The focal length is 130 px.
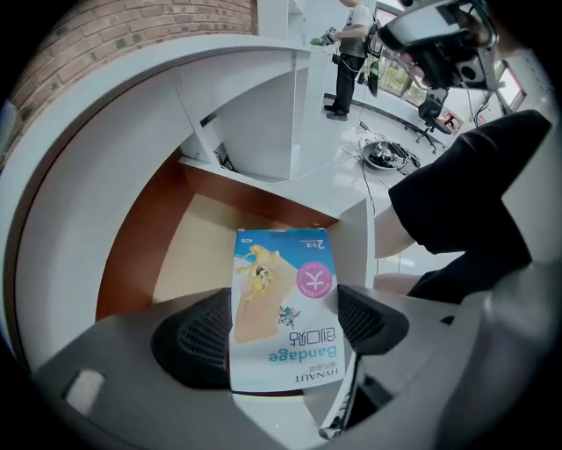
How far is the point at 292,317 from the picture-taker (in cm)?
7.6

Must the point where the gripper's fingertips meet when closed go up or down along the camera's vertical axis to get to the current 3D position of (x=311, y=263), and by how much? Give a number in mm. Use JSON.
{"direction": "up", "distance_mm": 24}

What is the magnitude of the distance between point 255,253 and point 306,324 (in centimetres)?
6.0

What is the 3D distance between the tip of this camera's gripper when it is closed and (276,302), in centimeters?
3.2

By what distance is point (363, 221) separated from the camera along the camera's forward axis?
158 millimetres

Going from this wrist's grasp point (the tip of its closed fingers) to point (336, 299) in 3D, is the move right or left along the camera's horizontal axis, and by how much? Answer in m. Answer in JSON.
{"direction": "right", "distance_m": 0.030}

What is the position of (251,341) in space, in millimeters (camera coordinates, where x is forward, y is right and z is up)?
(69, -21, -79)

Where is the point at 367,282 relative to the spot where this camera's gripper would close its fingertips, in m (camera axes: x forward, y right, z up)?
(0.014, 0.085, -0.012)

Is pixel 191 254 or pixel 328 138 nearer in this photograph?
pixel 191 254

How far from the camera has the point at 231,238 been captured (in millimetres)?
254

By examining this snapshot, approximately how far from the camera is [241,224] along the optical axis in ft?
0.88

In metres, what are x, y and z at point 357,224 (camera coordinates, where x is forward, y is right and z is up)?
(0.168, 0.104, -0.002)

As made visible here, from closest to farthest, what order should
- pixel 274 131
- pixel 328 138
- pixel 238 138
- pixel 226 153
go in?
1. pixel 274 131
2. pixel 238 138
3. pixel 226 153
4. pixel 328 138

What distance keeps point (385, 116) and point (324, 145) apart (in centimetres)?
181.5

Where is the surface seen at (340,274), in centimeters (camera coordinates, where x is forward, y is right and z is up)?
(16.8, 8.0, -7.2)

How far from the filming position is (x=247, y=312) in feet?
0.25

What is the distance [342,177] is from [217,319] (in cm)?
109.5

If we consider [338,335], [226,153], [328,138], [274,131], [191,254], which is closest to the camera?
[338,335]

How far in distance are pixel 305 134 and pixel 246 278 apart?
4.602 ft

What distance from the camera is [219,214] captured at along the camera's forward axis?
25.9cm

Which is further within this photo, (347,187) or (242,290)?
(347,187)

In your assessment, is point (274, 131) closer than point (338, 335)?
No

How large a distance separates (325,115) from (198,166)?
1.82m

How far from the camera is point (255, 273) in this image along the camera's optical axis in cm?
8.8

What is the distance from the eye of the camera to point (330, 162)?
1.00 meters

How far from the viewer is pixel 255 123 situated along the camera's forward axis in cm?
58.9

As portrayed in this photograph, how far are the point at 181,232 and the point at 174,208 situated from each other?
2.04 inches
